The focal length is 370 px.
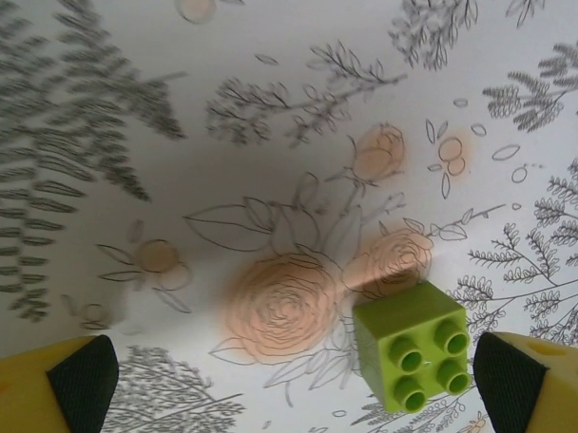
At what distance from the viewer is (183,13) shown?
0.295 feet

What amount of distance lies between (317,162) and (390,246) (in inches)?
1.56

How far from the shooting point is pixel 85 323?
0.345 feet

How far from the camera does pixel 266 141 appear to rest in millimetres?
104

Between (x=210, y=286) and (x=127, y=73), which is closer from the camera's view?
(x=127, y=73)

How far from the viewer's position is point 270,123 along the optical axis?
10.3 centimetres

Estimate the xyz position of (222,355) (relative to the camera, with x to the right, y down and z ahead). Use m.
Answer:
(-0.022, 0.045, 0.120)

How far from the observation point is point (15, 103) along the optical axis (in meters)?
0.086

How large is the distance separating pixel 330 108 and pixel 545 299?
126mm

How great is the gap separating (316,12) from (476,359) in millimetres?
100

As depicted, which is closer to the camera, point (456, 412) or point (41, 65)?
point (41, 65)

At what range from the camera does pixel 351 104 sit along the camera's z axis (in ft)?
0.354

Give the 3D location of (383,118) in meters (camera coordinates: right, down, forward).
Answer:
(0.029, -0.030, 0.112)

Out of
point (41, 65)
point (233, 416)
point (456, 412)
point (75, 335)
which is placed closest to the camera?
point (41, 65)

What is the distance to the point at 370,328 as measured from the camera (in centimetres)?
11.8

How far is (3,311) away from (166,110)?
0.070m

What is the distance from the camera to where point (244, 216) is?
0.109m

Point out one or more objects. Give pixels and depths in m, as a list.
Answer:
- table (265, 102): 0.101 m
- small four-stud light green brick (413, 353): 0.114 m
